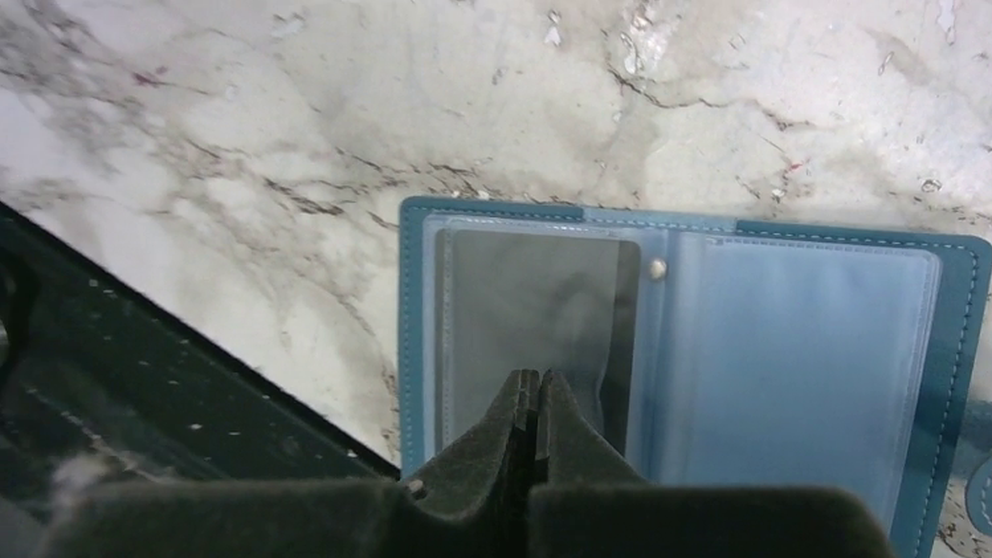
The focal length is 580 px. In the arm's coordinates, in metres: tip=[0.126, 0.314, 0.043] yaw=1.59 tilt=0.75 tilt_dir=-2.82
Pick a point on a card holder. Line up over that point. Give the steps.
Card holder: at (759, 346)
Where the gripper would land: (566, 362)
Gap right in the image ≈ 0.054 m
Gap up in the image ≈ 0.008 m
Image right, in the arm's axes = (cos(yaw), sin(yaw)) = (cos(1.59), sin(1.59)) = (-0.019, 1.000)
Image up, in the arm's axes = (-sin(yaw), cos(yaw)) = (-1.000, -0.019)
Move = gap right × image right + gap up × image up = 0.054 × (-0.019, 1.000) + 0.008 × (-1.000, -0.019) = (-0.009, 0.054) m
New position = tip + move = (0.126, 0.314) + (-0.009, 0.054) = (0.117, 0.368) m
Length of the move = √((-0.009)² + 0.054²) = 0.055 m
Lined up to begin with (within 0.02 m)? 0.055 ≥ 0.02, so no
